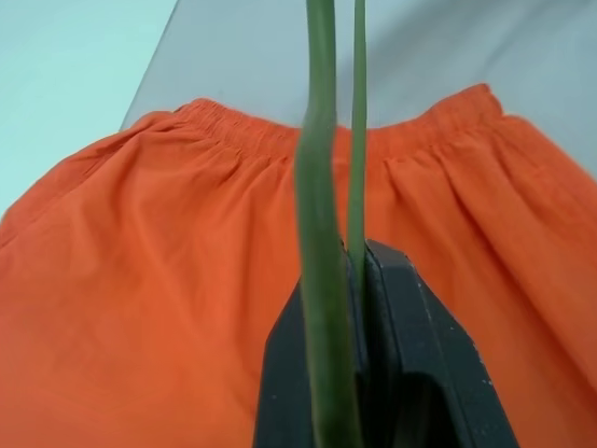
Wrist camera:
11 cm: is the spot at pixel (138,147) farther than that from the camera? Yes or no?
Yes.
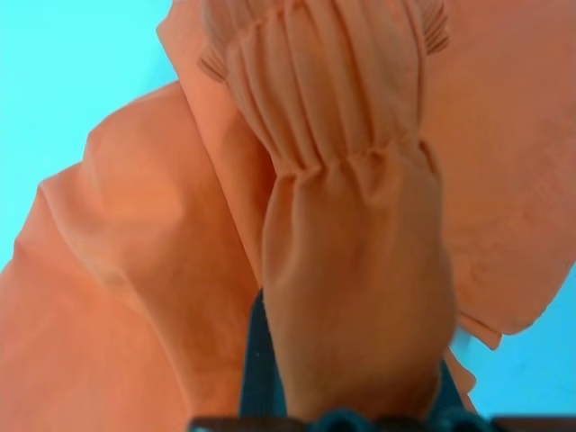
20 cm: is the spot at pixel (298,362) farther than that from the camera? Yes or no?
No.
